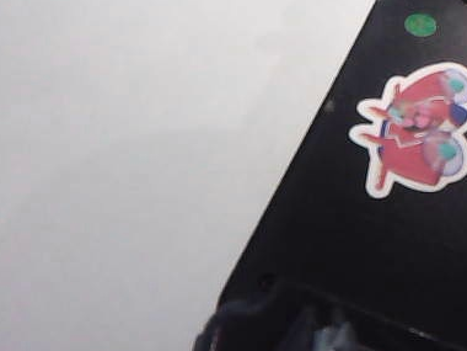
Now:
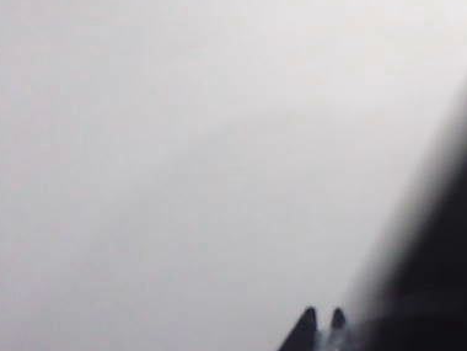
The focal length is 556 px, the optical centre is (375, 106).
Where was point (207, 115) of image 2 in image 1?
[27, 167]
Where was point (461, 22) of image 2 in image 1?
[291, 32]
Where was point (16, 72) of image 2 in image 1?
out of view
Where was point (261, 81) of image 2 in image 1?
[84, 123]
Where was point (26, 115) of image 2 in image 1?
out of view
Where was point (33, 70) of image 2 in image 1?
out of view
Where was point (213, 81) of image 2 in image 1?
[31, 132]
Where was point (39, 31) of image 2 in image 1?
out of view
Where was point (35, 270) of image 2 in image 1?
out of view
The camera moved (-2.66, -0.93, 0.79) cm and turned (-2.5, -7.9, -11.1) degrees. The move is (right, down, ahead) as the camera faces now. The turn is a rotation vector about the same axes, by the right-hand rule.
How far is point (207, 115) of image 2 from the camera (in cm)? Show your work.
Same point in image 1: (27, 167)
Lens distortion: small
Without the rotation = (27, 167) rotated by (2.5, 7.9, 11.1) degrees = (123, 83)
Shift in x = 123 - 207 = -84 px
Pixels from centre = 123 - 375 = -252 px
Depth = (focal length * move right - pixels from centre * move ahead) / shift = (556 * (-2.66) - (-252) * 0.79) / (-84) = (-1478.96 - (-199.08)) / (-84) = -1279.88 / (-84) = 15.2 cm
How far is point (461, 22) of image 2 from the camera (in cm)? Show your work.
Same point in image 1: (291, 32)
Lens distortion: small
Without the rotation = (291, 32) rotated by (2.5, 7.9, 11.1) degrees = (386, 1)
Shift in x = 386 - 461 = -75 px
Pixels from centre = 386 - 375 = 11 px
Depth = (focal length * move right - pixels from centre * move ahead) / shift = (556 * (-2.66) - 11 * 0.79) / (-75) = (-1478.96 - 8.69) / (-75) = -1487.65 / (-75) = 19.8 cm
